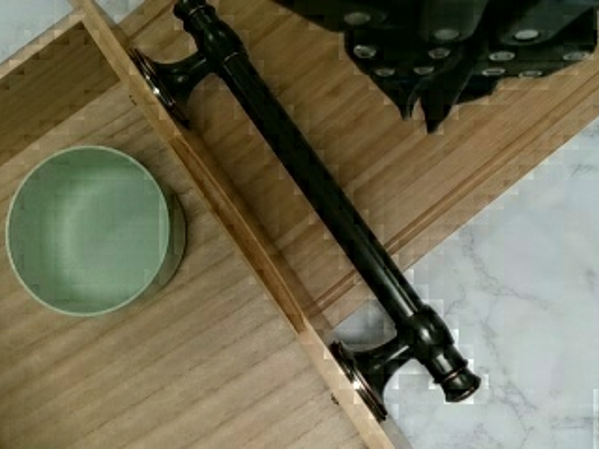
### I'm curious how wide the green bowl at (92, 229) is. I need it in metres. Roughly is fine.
0.11

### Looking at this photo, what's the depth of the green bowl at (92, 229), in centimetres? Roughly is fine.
42

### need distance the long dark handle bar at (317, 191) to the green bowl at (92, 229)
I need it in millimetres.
175

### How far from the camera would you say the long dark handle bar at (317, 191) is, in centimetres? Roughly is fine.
36

